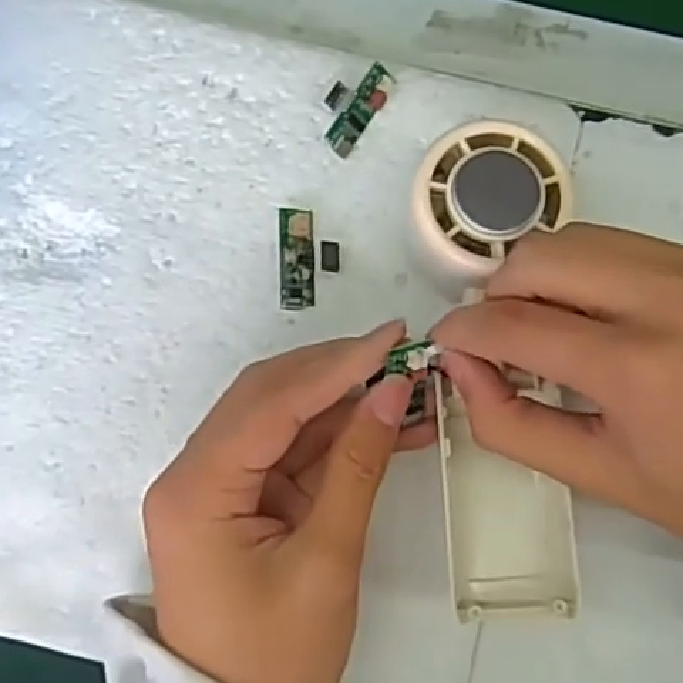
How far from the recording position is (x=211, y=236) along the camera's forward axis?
34.0cm

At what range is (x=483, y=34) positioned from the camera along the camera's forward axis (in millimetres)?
360

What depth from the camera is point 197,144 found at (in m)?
0.34

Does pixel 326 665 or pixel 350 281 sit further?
pixel 350 281

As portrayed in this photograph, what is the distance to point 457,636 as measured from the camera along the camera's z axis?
1.090 ft

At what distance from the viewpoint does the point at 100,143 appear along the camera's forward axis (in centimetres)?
34.2

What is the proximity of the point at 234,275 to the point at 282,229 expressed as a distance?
0.087ft

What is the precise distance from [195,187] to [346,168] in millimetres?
61

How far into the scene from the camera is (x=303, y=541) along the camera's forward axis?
0.883 ft

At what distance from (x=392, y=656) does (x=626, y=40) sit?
0.27 metres

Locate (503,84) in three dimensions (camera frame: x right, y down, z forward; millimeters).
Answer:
(70, -111, 359)

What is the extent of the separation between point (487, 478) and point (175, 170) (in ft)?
0.56

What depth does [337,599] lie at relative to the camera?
0.28 meters

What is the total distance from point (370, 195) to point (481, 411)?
11.2 centimetres

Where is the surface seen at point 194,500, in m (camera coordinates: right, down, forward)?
(-0.044, 0.047, 0.268)

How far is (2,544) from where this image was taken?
330 mm

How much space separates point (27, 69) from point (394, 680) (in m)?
0.28

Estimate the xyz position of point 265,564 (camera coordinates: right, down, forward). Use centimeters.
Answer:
(-2.2, 6.5, 26.4)

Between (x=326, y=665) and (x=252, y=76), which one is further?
(x=252, y=76)

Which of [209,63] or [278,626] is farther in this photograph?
[209,63]

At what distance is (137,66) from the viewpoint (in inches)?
13.58
